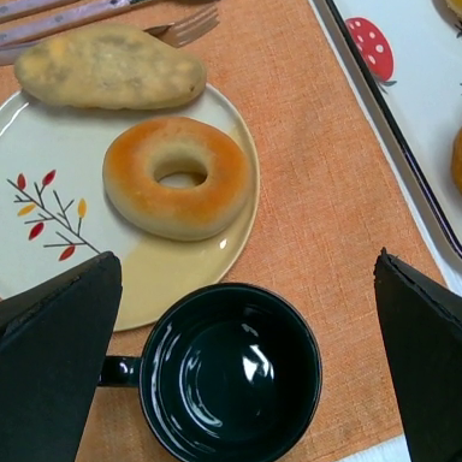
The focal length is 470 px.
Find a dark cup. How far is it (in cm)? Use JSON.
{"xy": [225, 374], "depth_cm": 29.4}
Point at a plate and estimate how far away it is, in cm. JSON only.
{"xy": [35, 212], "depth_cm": 32.6}
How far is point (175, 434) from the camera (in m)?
0.23
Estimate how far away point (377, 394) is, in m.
0.29
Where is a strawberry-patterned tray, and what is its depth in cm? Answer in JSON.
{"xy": [428, 66], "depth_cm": 40.0}
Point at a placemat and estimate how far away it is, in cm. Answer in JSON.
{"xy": [332, 206], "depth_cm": 33.9}
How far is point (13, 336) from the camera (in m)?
0.09
